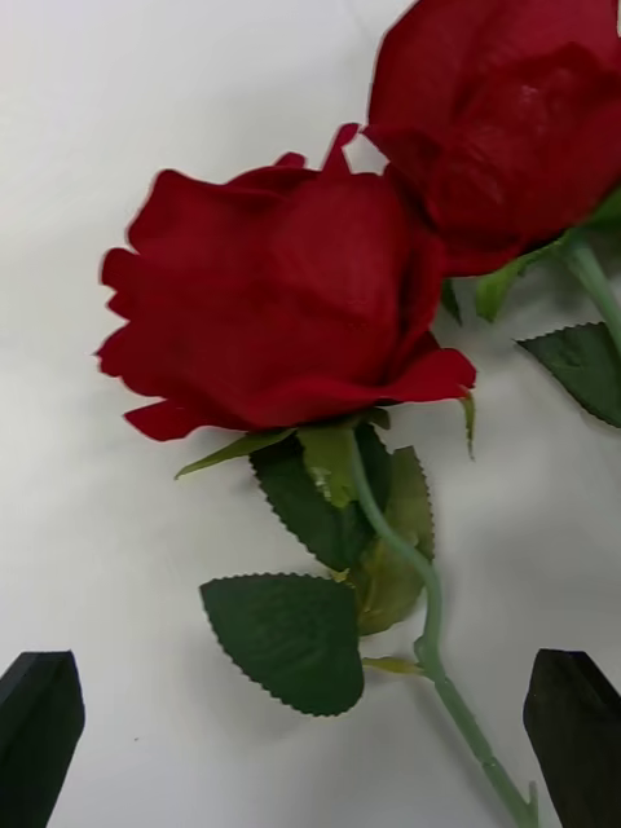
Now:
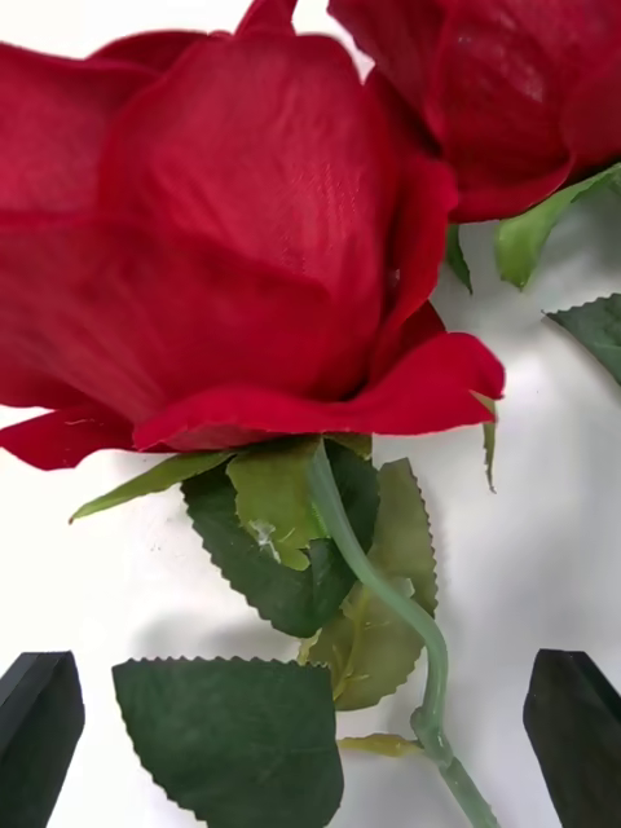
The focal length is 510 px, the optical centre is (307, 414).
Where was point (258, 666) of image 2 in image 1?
[308, 581]
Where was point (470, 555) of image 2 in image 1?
[458, 521]
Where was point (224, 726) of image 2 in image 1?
[284, 623]
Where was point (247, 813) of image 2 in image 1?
[299, 687]
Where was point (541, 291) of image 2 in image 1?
[511, 323]
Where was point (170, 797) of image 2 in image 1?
[244, 673]
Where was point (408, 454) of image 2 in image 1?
[413, 443]
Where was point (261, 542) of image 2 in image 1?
[318, 483]
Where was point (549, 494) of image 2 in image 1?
[518, 476]
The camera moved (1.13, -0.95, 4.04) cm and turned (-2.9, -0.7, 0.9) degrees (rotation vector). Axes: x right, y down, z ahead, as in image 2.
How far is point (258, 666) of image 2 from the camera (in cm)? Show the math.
In image 1: (308, 581)
Lens distortion: small
Corrected for the turn = (308, 581) rotated by (2.9, 0.7, -0.9) degrees = (317, 553)
Parallax in y = 553 − 666 = -113 px
Pixels from centre = 553 − 414 = 139 px
Depth = (focal length × move down − pixels from centre × move ahead) / parallax = (510 × (-0.95) − 139 × 4.04) / (-113) = (-484.5 − 561.56) / (-113) = -1046.06 / (-113) = 9.3 cm
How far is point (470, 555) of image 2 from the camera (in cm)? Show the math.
In image 1: (458, 521)
Lens distortion: small
Corrected for the turn = (458, 521) rotated by (2.9, 0.7, -0.9) degrees = (465, 492)
Parallax in y = 492 − 555 = -63 px
Pixels from centre = 492 − 414 = 78 px
Depth = (focal length × move down − pixels from centre × move ahead) / parallax = (510 × (-0.95) − 78 × 4.04) / (-63) = (-484.5 − 315.12) / (-63) = -799.62 / (-63) = 12.7 cm
